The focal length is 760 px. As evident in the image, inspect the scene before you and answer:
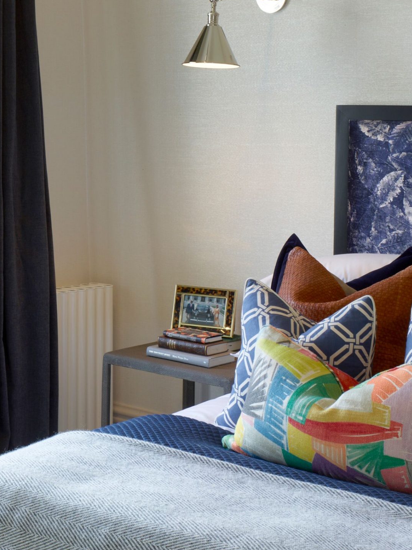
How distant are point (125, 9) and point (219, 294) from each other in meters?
1.27

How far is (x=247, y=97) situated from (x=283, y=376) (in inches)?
61.1

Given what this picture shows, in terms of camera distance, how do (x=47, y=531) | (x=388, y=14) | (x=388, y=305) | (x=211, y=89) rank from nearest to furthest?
(x=47, y=531) → (x=388, y=305) → (x=388, y=14) → (x=211, y=89)

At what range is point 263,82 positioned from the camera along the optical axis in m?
2.76

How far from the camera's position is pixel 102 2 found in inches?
125

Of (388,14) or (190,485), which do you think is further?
(388,14)

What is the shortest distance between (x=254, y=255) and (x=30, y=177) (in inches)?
35.6

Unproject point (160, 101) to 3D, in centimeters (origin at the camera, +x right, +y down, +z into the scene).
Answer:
(-19, -71, 306)

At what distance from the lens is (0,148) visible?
2.79m

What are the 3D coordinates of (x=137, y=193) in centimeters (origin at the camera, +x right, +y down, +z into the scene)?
(-29, -34, 317)

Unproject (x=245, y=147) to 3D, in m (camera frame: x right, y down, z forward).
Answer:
(0.15, -0.48, 2.84)

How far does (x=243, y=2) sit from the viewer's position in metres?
2.75

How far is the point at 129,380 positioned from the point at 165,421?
4.91 feet

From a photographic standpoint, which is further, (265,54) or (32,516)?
(265,54)

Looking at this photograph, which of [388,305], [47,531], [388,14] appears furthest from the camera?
[388,14]

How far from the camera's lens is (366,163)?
2516mm

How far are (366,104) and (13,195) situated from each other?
1330 millimetres

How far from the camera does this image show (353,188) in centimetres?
255

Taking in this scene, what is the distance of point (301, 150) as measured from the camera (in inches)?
106

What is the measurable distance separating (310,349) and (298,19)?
142 cm

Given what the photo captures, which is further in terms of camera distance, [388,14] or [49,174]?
[49,174]

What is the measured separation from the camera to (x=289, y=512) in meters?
1.26

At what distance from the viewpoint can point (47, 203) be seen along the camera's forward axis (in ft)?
9.71
